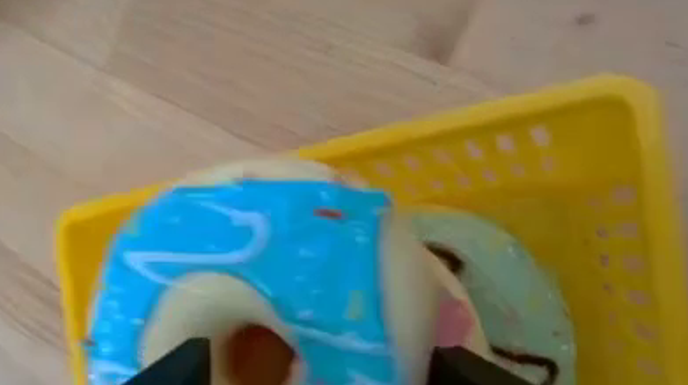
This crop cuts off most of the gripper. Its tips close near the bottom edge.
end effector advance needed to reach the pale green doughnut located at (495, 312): 2.7 cm
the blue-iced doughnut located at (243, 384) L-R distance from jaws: 1.5 cm left
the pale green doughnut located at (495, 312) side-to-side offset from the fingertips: 4.3 cm right
